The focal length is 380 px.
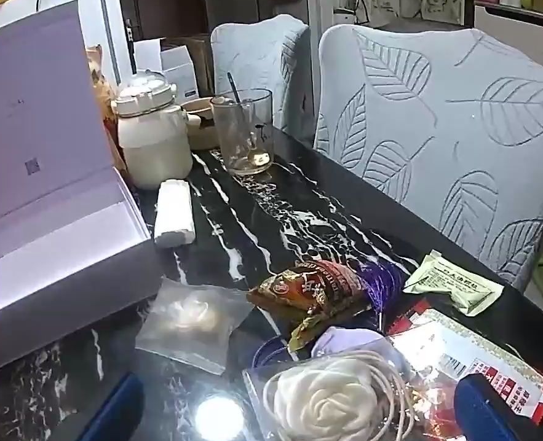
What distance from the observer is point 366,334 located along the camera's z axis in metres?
0.24

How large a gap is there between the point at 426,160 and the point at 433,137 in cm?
3.1

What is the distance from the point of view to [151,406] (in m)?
0.24

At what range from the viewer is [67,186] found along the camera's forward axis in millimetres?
457

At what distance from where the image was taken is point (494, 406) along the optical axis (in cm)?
7.8

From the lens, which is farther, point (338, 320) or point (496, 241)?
point (496, 241)

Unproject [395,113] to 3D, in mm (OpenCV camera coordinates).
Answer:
(170, -153, 493)

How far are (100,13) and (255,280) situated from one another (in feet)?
3.34

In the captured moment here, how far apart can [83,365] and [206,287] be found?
131 millimetres

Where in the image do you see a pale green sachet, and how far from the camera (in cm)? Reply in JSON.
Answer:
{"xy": [454, 281], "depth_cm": 30.2}

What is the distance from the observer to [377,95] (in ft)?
1.68

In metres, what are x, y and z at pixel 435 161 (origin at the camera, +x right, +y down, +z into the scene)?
(0.205, -0.078, 0.442)

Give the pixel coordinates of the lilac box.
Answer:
(51, 272)

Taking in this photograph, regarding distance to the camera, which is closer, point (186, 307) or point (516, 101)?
point (186, 307)

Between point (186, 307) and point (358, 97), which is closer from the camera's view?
point (186, 307)

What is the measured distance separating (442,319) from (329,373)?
123 mm

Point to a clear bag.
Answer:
(327,417)

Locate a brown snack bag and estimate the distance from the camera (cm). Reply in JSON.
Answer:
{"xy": [309, 288], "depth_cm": 26.5}

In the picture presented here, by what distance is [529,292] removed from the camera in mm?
1178

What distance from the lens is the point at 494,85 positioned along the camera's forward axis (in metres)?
0.37

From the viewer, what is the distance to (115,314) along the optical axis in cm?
32.7
